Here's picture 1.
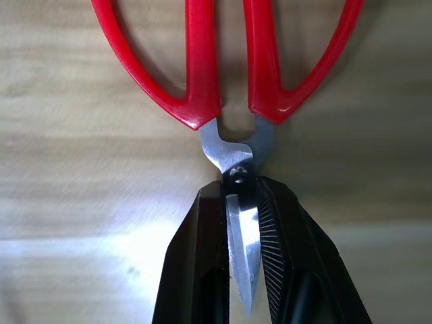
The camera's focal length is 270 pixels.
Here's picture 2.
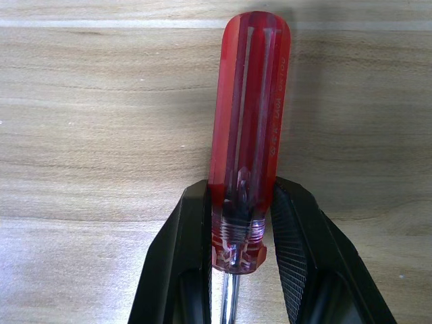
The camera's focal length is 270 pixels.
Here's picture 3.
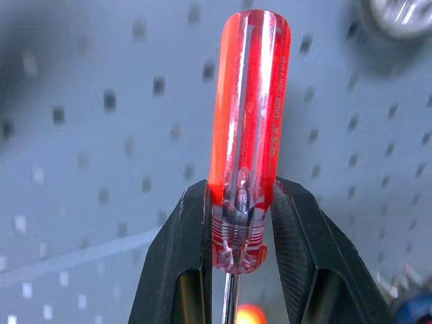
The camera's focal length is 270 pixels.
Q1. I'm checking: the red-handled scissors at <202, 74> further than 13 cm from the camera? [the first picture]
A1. No

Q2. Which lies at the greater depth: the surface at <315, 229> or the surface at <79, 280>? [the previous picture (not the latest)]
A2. The surface at <79, 280>

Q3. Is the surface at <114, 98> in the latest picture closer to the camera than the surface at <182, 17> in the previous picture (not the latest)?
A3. No

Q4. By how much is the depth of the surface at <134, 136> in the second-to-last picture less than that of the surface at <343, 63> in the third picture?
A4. 3.7 cm

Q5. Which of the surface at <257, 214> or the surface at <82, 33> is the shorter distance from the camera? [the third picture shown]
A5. The surface at <257, 214>

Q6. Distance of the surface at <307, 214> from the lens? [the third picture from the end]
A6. 7.5 cm

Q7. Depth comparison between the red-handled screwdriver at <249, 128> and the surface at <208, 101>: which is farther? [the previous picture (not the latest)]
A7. The surface at <208, 101>

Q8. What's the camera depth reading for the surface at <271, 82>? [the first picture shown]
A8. 9.0 cm

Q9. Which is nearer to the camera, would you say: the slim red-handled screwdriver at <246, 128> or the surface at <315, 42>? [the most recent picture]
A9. The slim red-handled screwdriver at <246, 128>

